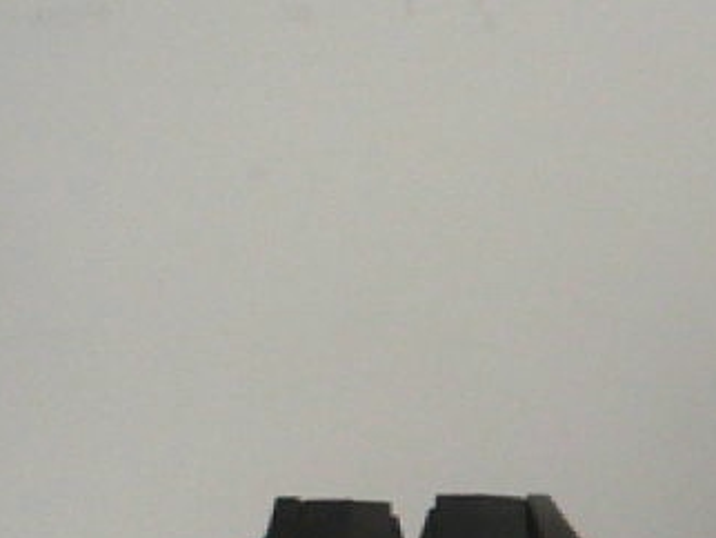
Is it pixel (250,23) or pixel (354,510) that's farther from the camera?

pixel (250,23)

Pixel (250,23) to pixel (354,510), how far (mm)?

786mm

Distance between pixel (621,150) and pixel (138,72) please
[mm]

374mm

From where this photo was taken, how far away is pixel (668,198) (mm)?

826mm

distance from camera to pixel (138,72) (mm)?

863mm

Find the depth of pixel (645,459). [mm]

815mm

